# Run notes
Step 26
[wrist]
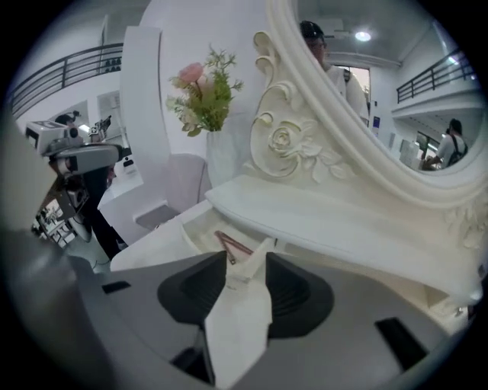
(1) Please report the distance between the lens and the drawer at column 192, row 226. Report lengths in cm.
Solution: That's 20.8 centimeters.
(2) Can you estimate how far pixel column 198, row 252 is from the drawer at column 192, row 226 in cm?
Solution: Around 8.2 centimeters, point to point.
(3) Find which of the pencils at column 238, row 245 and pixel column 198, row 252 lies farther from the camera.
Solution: The pencils at column 238, row 245, by depth.
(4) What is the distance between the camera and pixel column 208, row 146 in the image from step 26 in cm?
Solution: The depth is 25.9 centimeters.
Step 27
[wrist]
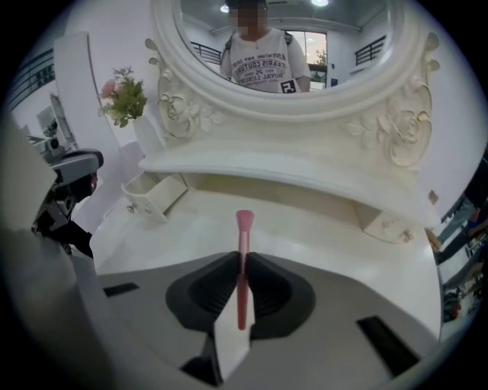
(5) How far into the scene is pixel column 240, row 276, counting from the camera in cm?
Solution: It's roughly 9.9 centimeters from the lens.
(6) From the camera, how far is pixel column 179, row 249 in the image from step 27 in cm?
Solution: Roughly 17.6 centimeters from the viewpoint.
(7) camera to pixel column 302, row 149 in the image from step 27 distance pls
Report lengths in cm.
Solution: Estimated at 20.1 centimeters.
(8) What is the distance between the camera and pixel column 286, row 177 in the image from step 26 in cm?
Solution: It's 23.3 centimeters away.
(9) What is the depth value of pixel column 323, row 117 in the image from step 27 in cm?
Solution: 15.2 centimeters.
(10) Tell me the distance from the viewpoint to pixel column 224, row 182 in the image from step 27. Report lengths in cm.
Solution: Pixel column 224, row 182 in the image from step 27 sits about 29.2 centimeters away.
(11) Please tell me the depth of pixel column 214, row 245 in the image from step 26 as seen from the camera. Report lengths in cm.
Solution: Roughly 22.3 centimeters.
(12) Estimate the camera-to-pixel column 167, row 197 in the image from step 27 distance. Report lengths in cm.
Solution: Pixel column 167, row 197 in the image from step 27 sits about 22.5 centimeters away.
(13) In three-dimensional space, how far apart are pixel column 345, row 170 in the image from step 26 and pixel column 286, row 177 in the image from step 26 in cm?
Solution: It comes to 11.3 centimeters.
